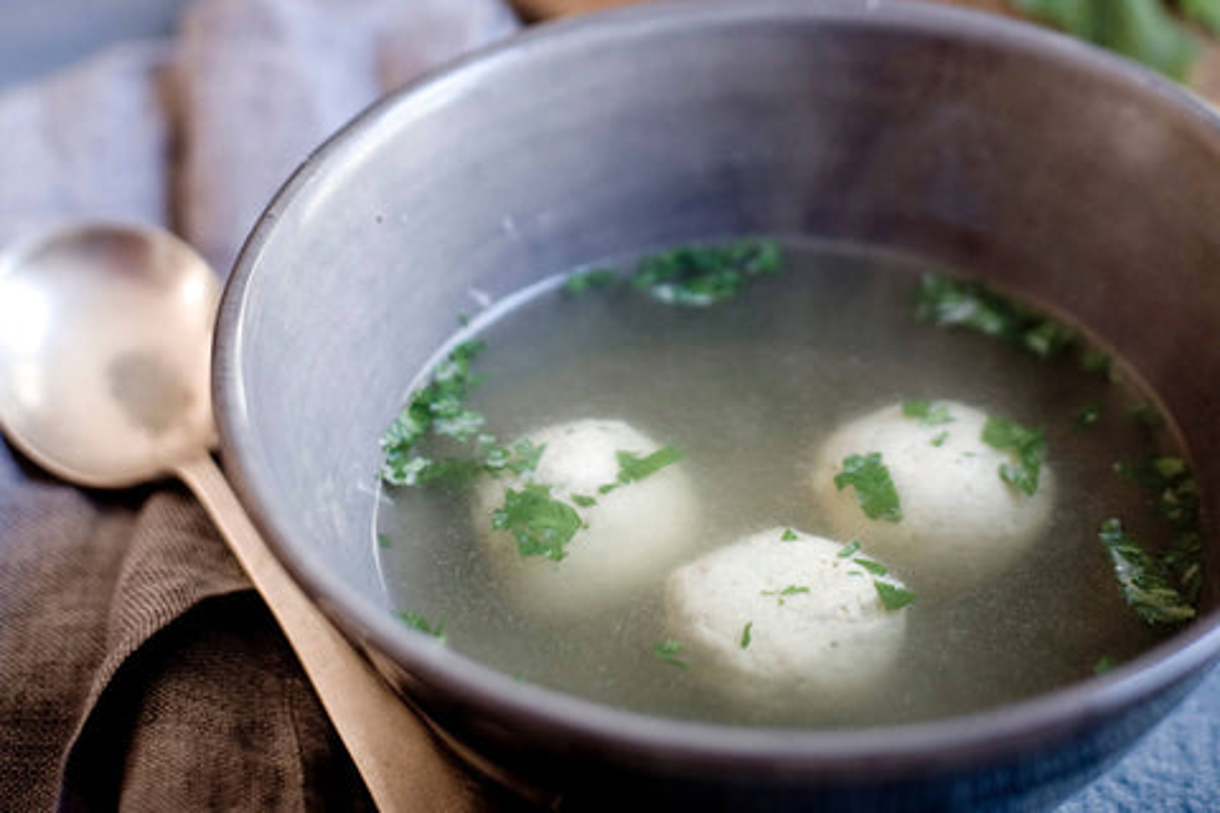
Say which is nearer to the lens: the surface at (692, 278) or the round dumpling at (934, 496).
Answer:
round dumpling at (934, 496)
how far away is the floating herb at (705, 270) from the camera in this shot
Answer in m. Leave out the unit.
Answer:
0.345
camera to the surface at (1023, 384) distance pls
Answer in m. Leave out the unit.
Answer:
0.319
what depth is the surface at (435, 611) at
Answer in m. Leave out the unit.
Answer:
0.283
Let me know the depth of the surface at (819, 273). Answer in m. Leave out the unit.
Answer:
0.342
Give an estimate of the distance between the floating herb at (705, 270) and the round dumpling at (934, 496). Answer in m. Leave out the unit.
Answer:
0.076
